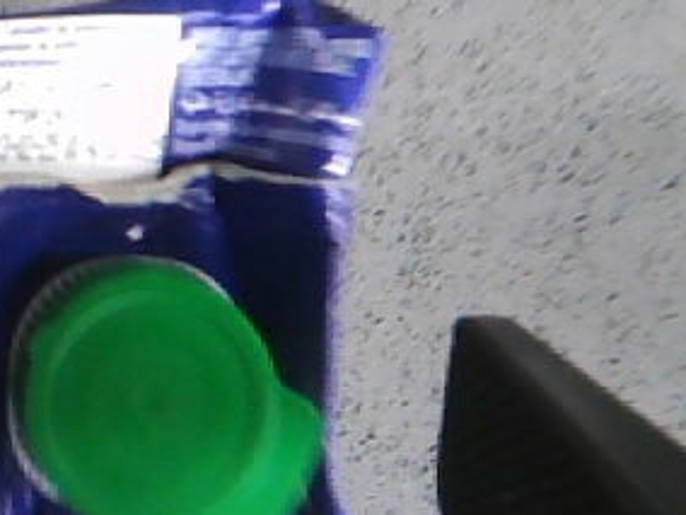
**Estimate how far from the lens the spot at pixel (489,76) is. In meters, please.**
Somewhere near 0.383 m.

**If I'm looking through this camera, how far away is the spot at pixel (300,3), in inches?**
It's roughly 6.4 in from the lens.

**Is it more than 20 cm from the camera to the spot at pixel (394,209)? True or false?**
true

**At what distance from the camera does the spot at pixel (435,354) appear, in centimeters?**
I'd estimate 36.7 cm.

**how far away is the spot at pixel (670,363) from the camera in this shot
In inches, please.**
Looks like 15.1 in.

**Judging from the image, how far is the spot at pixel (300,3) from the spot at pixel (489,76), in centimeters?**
Looks like 22.9 cm.

